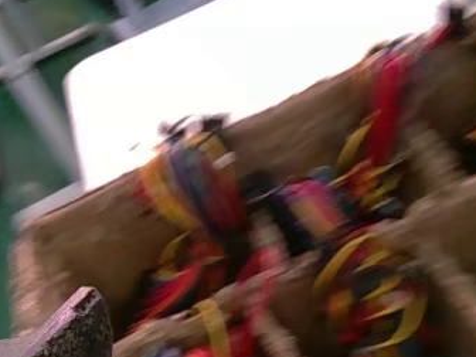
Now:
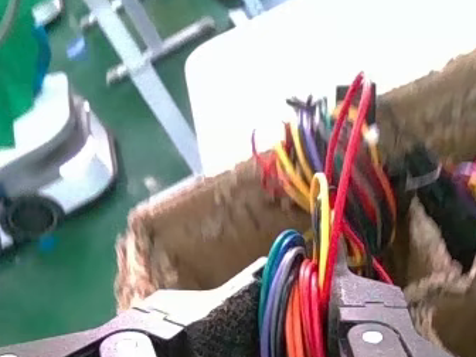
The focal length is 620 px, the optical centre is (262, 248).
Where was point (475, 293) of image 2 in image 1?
[301, 281]
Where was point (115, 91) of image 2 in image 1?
out of view
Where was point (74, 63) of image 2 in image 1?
out of view
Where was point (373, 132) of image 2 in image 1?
[227, 157]
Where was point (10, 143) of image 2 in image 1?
out of view
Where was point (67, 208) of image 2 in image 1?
out of view
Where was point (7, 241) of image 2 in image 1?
out of view
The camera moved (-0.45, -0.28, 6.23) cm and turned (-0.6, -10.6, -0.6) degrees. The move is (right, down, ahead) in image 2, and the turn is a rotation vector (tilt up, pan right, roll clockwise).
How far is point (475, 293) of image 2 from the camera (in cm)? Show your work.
Match in image 1: (301, 281)
Lens distortion: small
Without the rotation = (301, 281) rotated by (0.6, 10.6, 0.6) degrees = (418, 276)
Shift in x = 418 - 475 = -57 px
Pixels from centre = 418 - 262 = 156 px
Depth = (focal length * move right - pixels from centre * move ahead) / shift = (620 * (-0.45) - 156 * 6.23) / (-57) = (-279 - 971.88) / (-57) = -1250.88 / (-57) = 21.9 cm
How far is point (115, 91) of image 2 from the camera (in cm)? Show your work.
Match in image 1: out of view, so can't triangulate
Depth by eye: about 237.6 cm
